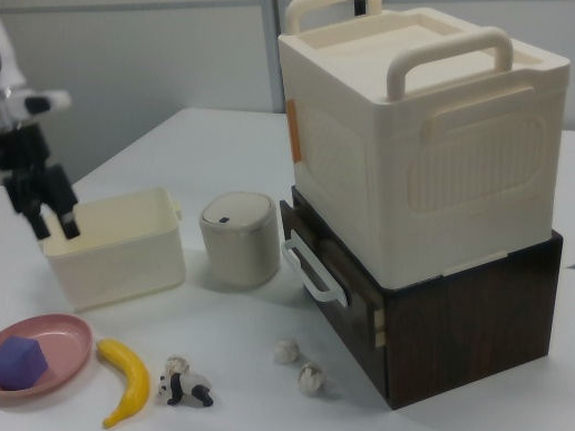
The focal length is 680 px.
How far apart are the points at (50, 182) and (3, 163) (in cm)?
7.5
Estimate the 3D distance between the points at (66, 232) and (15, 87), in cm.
20.2
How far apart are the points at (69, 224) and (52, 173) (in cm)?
7.4
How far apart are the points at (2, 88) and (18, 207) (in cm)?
19.1
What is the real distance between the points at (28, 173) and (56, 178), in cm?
5.5
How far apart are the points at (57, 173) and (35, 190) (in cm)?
4.9
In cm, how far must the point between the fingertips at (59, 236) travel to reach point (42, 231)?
4.5
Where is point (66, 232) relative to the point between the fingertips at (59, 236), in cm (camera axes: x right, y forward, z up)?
2.3, -4.5, 0.4
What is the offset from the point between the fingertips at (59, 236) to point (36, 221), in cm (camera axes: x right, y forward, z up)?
-4.1, 2.2, 2.4
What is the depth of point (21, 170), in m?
0.94
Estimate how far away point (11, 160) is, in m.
0.91
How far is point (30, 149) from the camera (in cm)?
91.6
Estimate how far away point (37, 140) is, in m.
0.92
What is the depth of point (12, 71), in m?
0.90
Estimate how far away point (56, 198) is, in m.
0.91
